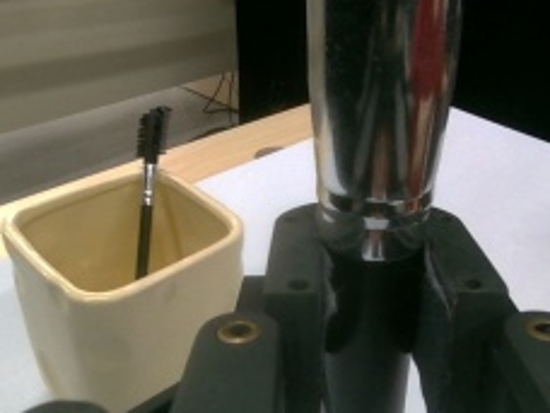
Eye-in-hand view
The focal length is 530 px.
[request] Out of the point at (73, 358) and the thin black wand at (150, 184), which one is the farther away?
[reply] The thin black wand at (150, 184).
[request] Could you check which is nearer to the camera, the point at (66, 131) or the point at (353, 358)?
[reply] The point at (353, 358).
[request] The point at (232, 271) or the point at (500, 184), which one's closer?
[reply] The point at (232, 271).
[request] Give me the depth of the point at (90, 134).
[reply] Roughly 1773 mm.
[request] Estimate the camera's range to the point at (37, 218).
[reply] Roughly 238 mm.
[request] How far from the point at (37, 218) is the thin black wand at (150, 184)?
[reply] Roughly 52 mm.
